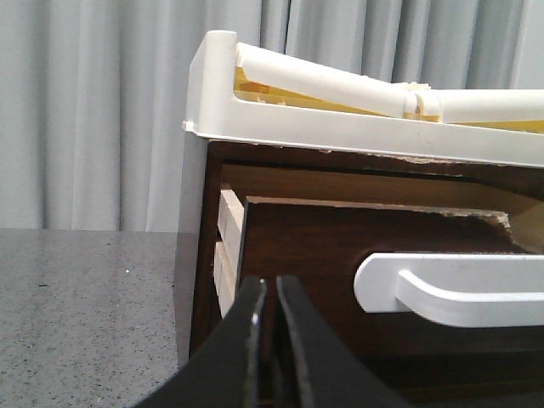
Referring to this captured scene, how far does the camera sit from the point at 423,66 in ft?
3.198

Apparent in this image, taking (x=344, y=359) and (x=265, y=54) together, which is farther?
(x=265, y=54)

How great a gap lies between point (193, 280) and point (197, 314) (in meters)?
0.024

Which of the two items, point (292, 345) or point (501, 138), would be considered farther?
point (501, 138)

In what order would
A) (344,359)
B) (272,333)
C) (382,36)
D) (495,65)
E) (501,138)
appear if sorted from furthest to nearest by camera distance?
(495,65), (382,36), (501,138), (272,333), (344,359)

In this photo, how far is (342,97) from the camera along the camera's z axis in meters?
0.311

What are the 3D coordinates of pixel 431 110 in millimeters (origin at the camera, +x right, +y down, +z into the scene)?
(125, -61, 333)

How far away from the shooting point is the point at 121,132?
0.784m

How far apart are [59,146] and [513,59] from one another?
1014 mm

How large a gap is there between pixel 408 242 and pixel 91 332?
0.359m

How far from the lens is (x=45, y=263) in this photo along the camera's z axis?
0.605 meters

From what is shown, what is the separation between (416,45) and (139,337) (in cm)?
80.1

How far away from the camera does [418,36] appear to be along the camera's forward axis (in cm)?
90.8

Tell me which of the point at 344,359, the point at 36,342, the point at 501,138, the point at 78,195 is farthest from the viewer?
the point at 78,195

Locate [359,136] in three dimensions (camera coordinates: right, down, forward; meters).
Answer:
(0.066, -0.038, 0.317)

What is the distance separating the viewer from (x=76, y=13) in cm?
71.3

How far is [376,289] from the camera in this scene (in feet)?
0.668

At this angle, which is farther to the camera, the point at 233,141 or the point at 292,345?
the point at 233,141

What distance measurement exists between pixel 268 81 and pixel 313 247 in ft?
0.472

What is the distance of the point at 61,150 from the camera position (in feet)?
2.477

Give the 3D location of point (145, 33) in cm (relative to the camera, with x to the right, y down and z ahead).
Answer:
(-23.1, -27.9, 76.7)

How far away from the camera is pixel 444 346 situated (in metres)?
0.223

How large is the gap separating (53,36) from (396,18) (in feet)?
2.172
